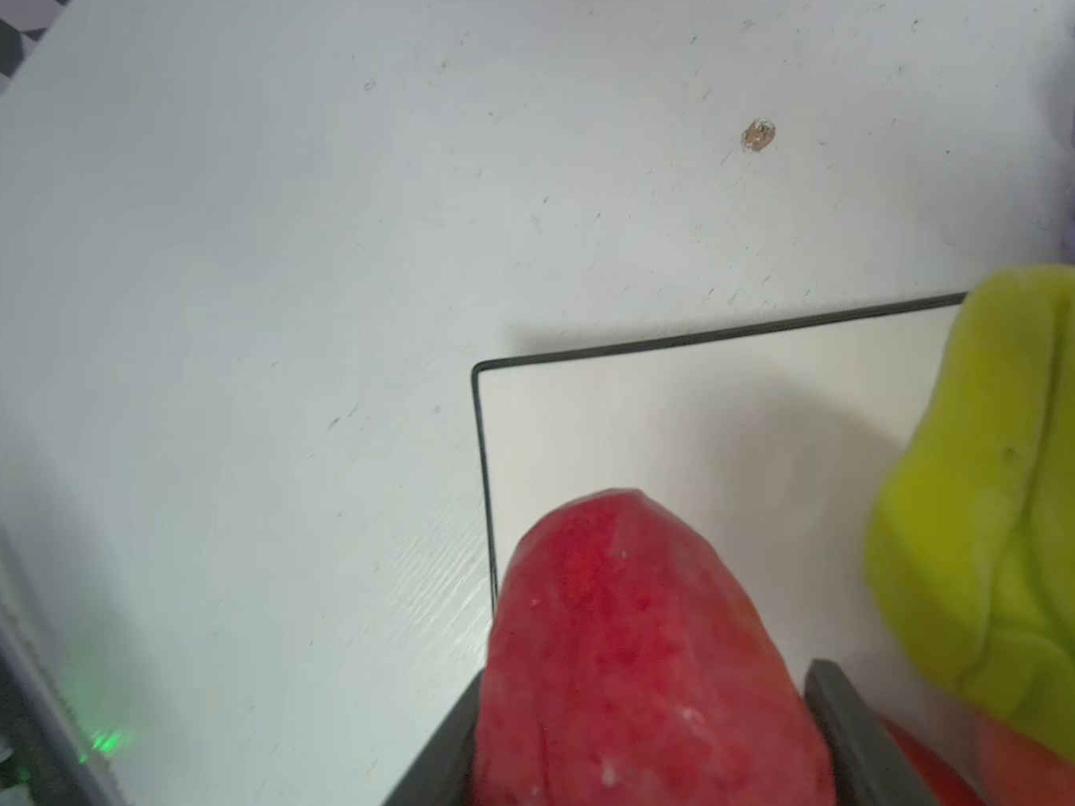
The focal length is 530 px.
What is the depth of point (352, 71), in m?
0.223
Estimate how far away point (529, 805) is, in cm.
6.4
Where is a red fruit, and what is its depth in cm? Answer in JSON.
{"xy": [647, 736], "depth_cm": 6.4}
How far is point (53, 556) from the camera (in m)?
0.212
